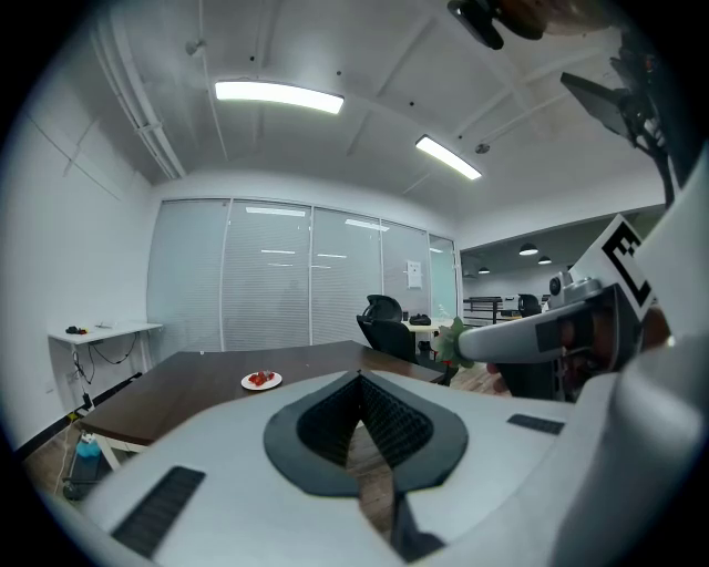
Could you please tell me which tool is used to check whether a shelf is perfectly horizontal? A spirit level
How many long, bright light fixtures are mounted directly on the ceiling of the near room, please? Two
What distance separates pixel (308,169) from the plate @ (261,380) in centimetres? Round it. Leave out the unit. 273
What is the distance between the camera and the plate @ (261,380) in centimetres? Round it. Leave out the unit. 52
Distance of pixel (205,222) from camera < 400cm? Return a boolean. true
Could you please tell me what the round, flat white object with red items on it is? A plate
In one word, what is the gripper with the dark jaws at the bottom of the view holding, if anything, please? Nothing
